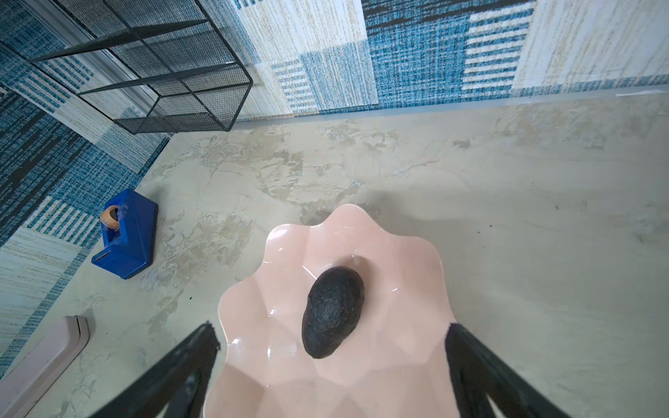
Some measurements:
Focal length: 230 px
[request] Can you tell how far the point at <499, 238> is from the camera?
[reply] 10.4 inches
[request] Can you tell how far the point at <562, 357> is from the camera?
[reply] 8.0 inches
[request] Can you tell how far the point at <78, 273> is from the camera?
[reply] 19.8 inches
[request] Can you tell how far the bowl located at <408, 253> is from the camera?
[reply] 9.4 inches
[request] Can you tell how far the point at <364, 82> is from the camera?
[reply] 17.0 inches
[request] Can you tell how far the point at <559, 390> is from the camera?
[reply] 7.7 inches
